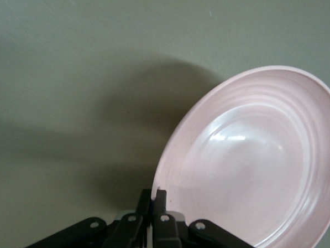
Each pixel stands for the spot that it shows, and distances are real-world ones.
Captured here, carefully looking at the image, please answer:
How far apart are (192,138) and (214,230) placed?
7.2cm

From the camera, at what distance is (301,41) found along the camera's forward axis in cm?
26.3

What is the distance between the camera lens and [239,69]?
0.836ft

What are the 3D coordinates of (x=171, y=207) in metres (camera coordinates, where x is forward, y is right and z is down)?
(0.164, 0.005, 0.064)

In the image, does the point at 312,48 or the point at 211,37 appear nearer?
the point at 211,37

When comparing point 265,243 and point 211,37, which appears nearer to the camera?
point 265,243

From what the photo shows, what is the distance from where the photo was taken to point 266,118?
0.177m

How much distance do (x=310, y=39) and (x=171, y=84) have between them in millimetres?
186

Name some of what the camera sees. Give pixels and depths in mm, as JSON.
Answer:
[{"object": "pink plate", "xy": [253, 166], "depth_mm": 191}]

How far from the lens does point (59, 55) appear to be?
8.20 inches

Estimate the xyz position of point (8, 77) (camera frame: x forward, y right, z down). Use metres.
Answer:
(0.203, -0.148, -0.044)

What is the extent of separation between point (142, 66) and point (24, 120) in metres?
0.133

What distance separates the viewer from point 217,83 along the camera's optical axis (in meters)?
0.253

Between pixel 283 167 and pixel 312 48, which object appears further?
pixel 312 48

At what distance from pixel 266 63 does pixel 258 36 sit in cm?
3.3

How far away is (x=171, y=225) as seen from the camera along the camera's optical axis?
0.111 m

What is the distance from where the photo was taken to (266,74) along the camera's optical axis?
0.147 meters

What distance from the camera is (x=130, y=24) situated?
216mm
